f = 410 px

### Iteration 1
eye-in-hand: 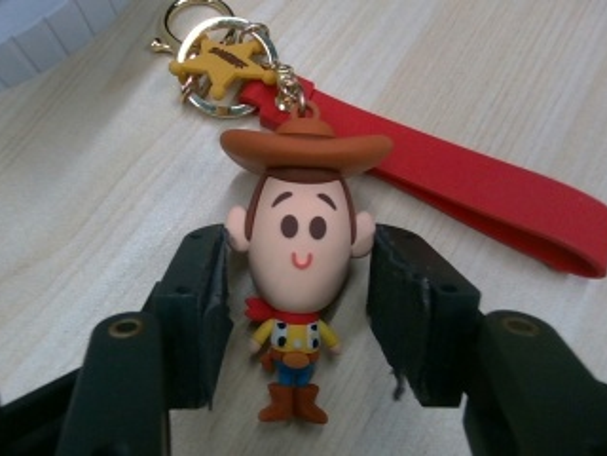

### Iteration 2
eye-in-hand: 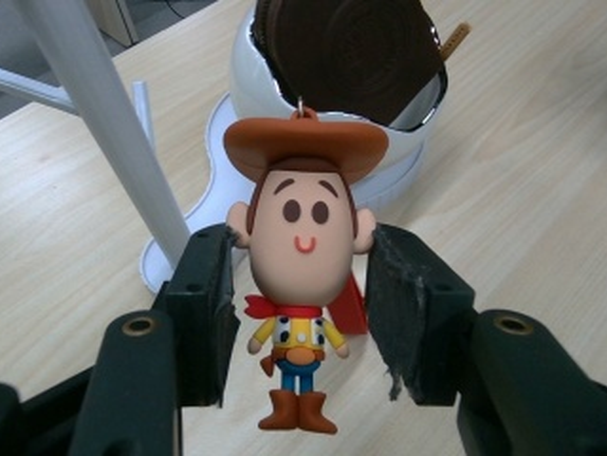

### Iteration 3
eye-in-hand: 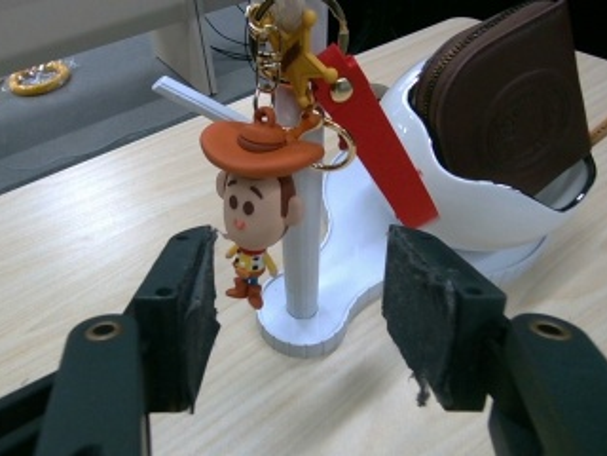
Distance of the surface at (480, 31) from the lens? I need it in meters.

That's 0.217m.

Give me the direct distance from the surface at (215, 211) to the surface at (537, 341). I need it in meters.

It's about 0.294m.

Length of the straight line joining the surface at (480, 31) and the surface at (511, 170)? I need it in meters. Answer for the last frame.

It comes to 0.079m.

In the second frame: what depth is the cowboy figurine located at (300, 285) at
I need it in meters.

Around 0.079m.

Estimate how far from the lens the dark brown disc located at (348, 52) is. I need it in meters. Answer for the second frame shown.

0.222m.

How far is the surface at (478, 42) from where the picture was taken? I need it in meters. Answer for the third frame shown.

Roughly 0.213m.

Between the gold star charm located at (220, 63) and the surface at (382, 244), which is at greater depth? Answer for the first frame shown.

The gold star charm located at (220, 63), I'd say.

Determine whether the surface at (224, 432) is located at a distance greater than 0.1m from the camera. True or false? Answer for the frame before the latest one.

true

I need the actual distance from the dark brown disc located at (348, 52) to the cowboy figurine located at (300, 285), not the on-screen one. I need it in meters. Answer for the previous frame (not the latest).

0.178m

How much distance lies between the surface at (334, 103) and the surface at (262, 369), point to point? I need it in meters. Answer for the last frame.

About 0.167m.

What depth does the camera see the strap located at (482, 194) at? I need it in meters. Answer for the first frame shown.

It's 0.112m away.

